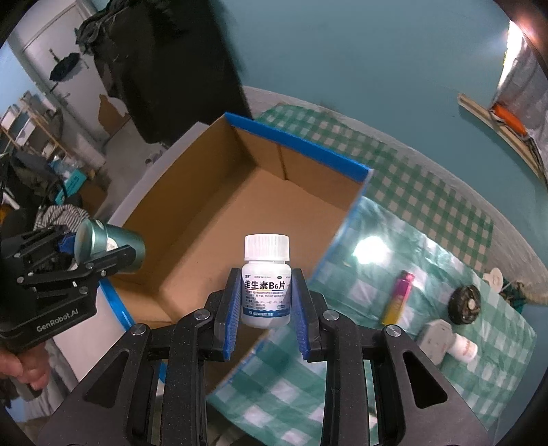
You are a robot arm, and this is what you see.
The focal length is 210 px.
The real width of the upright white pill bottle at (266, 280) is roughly 25 mm.
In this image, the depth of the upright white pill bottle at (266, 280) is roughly 101 mm.
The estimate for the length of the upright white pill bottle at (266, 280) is 49 mm.
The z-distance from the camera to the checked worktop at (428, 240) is 247 mm.
